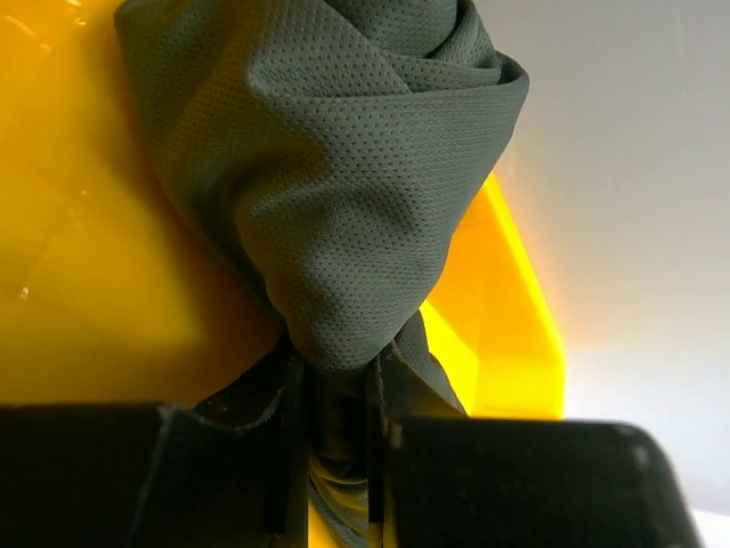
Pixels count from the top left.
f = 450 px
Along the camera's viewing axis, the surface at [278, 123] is 0.079 metres out.
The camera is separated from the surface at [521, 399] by 0.301 metres.
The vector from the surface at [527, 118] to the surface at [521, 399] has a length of 0.203 metres.
